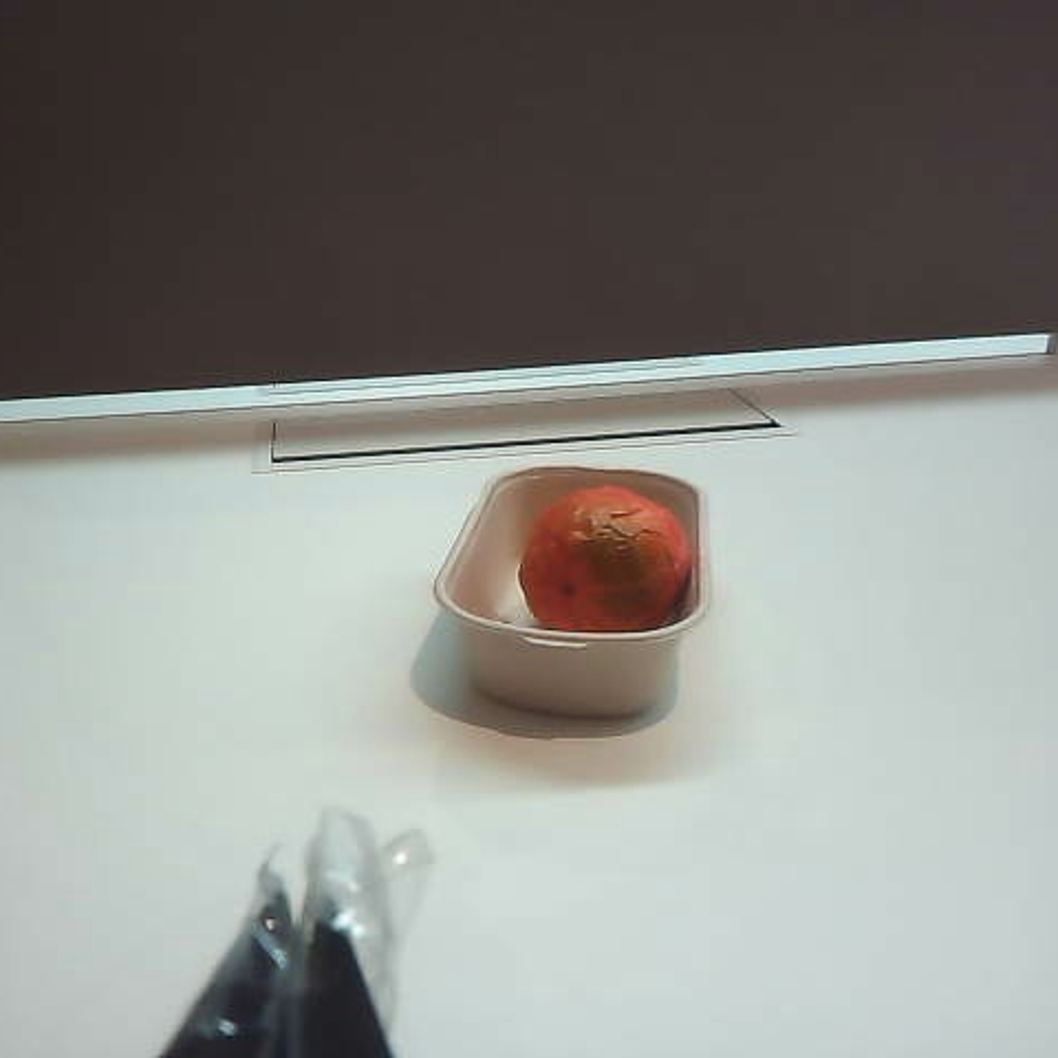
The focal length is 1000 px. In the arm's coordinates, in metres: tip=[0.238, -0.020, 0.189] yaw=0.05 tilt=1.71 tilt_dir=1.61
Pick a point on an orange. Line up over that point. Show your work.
Orange: at (607, 558)
Going straight down, the gripper lands: below the picture
Error right in the picture ≈ 0.092 m
Error up in the picture ≈ 0.314 m
Picture right, in the arm's axes = (cos(yaw), sin(yaw)) = (cos(0.05), sin(0.05)) = (0.999, 0.050)
Picture up, in the arm's axes = (-sin(yaw), cos(yaw)) = (-0.050, 0.999)
Move = error right * picture right + error up * picture up = 0.092 * (0.999, 0.050) + 0.314 * (-0.050, 0.999) = (0.076, 0.318) m
Goal = tip + move = (0.238, -0.020) + (0.076, 0.318) = (0.314, 0.298) m
Distance to move = sqrt(0.076^2 + 0.318^2) = 0.327 m
Lined up to begin with (within 0.02 m)? 0.327 >= 0.02, so no
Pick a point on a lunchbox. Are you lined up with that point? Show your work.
Lunchbox: at (574, 657)
Going straight down, the gripper lands: below the picture
Error right in the picture ≈ 0.069 m
Error up in the picture ≈ 0.267 m
Picture right, in the arm's axes = (cos(yaw), sin(yaw)) = (cos(0.05), sin(0.05)) = (0.999, 0.050)
Picture up, in the arm's axes = (-sin(yaw), cos(yaw)) = (-0.050, 0.999)
Move = error right * picture right + error up * picture up = 0.069 * (0.999, 0.050) + 0.267 * (-0.050, 0.999) = (0.056, 0.270) m
Goal = tip + move = (0.238, -0.020) + (0.056, 0.270) = (0.294, 0.250) m
Distance to move = sqrt(0.056^2 + 0.270^2) = 0.276 m
Lined up (within 0.02 m)? 0.276 >= 0.02, so no
